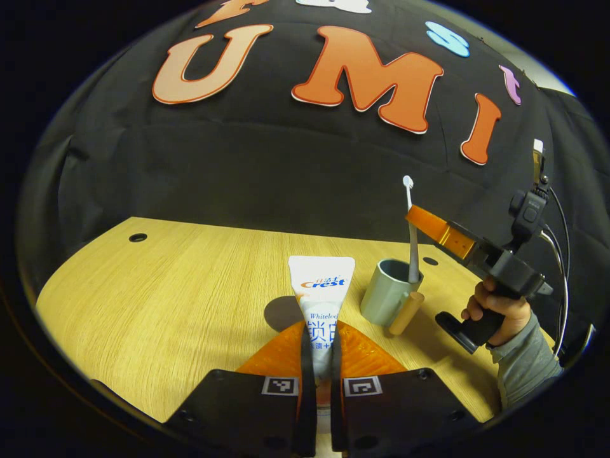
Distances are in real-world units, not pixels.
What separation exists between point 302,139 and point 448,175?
1.645 ft

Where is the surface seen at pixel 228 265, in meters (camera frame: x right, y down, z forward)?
(-0.175, 0.092, 0.433)

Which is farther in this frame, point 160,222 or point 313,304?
point 160,222

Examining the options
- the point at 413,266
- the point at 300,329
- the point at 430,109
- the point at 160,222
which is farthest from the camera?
the point at 160,222

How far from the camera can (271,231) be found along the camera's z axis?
0.650m

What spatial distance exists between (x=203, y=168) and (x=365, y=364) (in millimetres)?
593

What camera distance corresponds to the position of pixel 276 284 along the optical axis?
0.403m

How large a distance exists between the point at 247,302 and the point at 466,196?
2.659ft

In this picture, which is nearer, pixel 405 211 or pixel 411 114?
pixel 411 114

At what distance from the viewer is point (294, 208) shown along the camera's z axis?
0.617 metres

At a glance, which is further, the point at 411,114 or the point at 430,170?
the point at 430,170

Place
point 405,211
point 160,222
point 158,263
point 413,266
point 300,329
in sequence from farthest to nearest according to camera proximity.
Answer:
point 405,211, point 160,222, point 158,263, point 413,266, point 300,329

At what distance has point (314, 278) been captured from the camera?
4.81 inches

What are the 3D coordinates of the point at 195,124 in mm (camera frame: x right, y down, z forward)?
(-296, -315, 415)

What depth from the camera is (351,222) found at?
66.4 centimetres

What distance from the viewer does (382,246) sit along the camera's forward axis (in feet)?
2.230

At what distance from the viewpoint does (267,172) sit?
537 mm

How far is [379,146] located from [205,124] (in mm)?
486

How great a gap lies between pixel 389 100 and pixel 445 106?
0.751ft

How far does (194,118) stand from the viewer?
40.4 cm

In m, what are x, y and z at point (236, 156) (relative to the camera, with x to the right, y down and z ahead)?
(-0.188, -0.222, 0.495)

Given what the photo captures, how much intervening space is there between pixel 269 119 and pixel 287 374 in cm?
54.8

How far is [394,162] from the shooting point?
55.1cm
